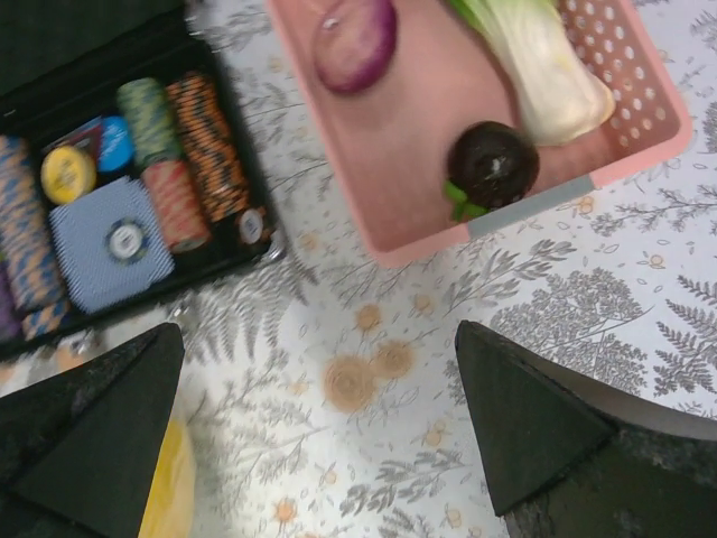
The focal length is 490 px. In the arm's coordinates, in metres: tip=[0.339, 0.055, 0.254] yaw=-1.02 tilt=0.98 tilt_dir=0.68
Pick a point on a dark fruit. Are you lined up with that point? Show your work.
Dark fruit: at (494, 164)
Spot straight below the gripper: (381, 325)
Gap right in the picture ≈ 0.084 m
Gap up in the picture ≈ 0.109 m
Picture right, in the arm's axes = (cos(yaw), sin(yaw)) = (cos(-1.02), sin(-1.02)) = (0.523, -0.852)
Picture up, in the arm's axes = (-sin(yaw), cos(yaw)) = (0.852, 0.523)
Move = gap right * picture right + gap up * picture up = 0.084 * (0.523, -0.852) + 0.109 * (0.852, 0.523) = (0.137, -0.015) m
Target = tip + move = (0.339, 0.055) + (0.137, -0.015) = (0.476, 0.040) m
Length of the move = sqrt(0.137^2 + (-0.015)^2) = 0.138 m
Lined up (within 0.02 m)? 0.138 >= 0.02, so no
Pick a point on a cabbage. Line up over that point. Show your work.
Cabbage: at (542, 66)
Spot straight below the gripper: (381, 325)
Gap right in the picture ≈ 0.118 m
Gap up in the picture ≈ 0.175 m
Picture right, in the arm's axes = (cos(yaw), sin(yaw)) = (cos(-1.02), sin(-1.02)) = (0.523, -0.852)
Picture up, in the arm's axes = (-sin(yaw), cos(yaw)) = (0.852, 0.523)
Move = gap right * picture right + gap up * picture up = 0.118 * (0.523, -0.852) + 0.175 * (0.852, 0.523) = (0.211, -0.009) m
Target = tip + move = (0.339, 0.055) + (0.211, -0.009) = (0.550, 0.046) m
Length of the move = sqrt(0.211^2 + (-0.009)^2) = 0.211 m
Already lined up (within 0.02 m)? 0.211 >= 0.02, so no
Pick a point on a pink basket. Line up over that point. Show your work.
Pink basket: at (626, 55)
Spot straight below the gripper: (381, 325)
Gap right in the picture ≈ 0.167 m
Gap up in the picture ≈ 0.172 m
Picture right, in the arm's axes = (cos(yaw), sin(yaw)) = (cos(-1.02), sin(-1.02)) = (0.523, -0.852)
Picture up, in the arm's axes = (-sin(yaw), cos(yaw)) = (0.852, 0.523)
Move = gap right * picture right + gap up * picture up = 0.167 * (0.523, -0.852) + 0.172 * (0.852, 0.523) = (0.234, -0.052) m
Target = tip + move = (0.339, 0.055) + (0.234, -0.052) = (0.573, 0.003) m
Length of the move = sqrt(0.234^2 + (-0.052)^2) = 0.240 m
Already lined up (within 0.02 m)? 0.240 >= 0.02, so no
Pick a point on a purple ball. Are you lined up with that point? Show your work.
Purple ball: at (356, 39)
Spot straight below the gripper: (381, 325)
Gap right in the picture ≈ -0.008 m
Gap up in the picture ≈ 0.205 m
Picture right, in the arm's axes = (cos(yaw), sin(yaw)) = (cos(-1.02), sin(-1.02)) = (0.523, -0.852)
Picture up, in the arm's axes = (-sin(yaw), cos(yaw)) = (0.852, 0.523)
Move = gap right * picture right + gap up * picture up = -0.008 * (0.523, -0.852) + 0.205 * (0.852, 0.523) = (0.170, 0.114) m
Target = tip + move = (0.339, 0.055) + (0.170, 0.114) = (0.509, 0.169) m
Length of the move = sqrt(0.170^2 + 0.114^2) = 0.205 m
Lined up (within 0.02 m)? 0.205 >= 0.02, so no
